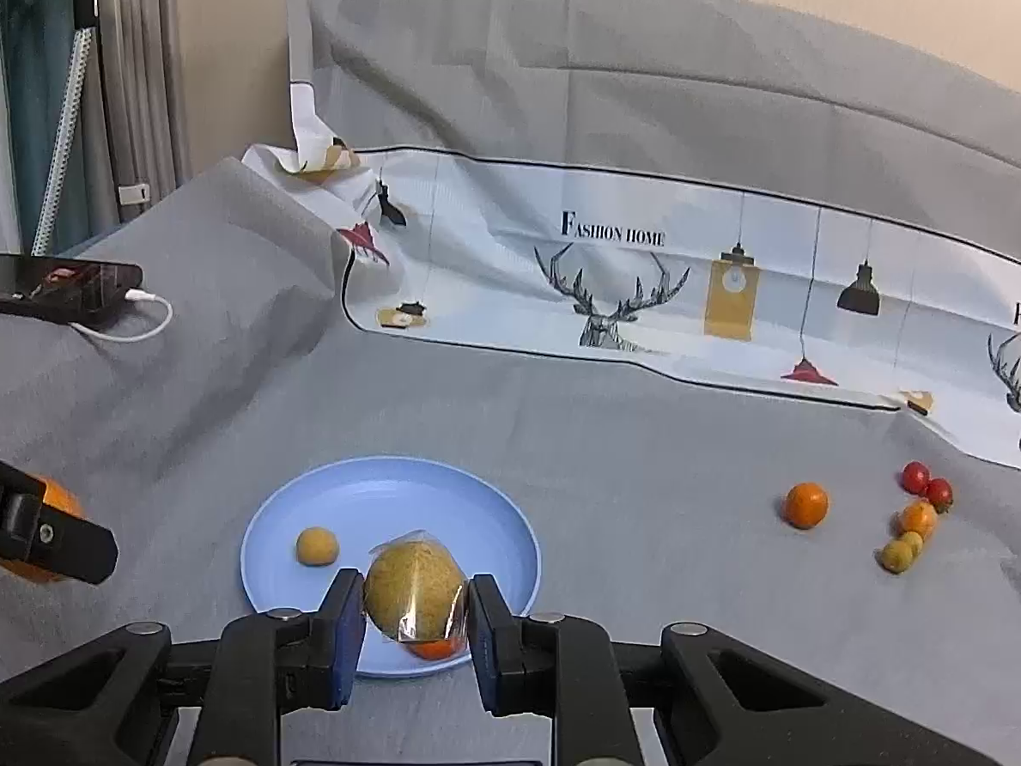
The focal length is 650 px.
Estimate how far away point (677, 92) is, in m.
0.618
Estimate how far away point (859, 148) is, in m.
0.557
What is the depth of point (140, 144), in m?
0.931
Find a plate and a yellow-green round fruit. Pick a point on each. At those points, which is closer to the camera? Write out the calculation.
Plate: pixel (368, 502), depth ≈ 47.6 cm
Yellow-green round fruit: pixel (316, 549), depth ≈ 42.0 cm
Comparison: 42.0 < 47.6
Closer: yellow-green round fruit
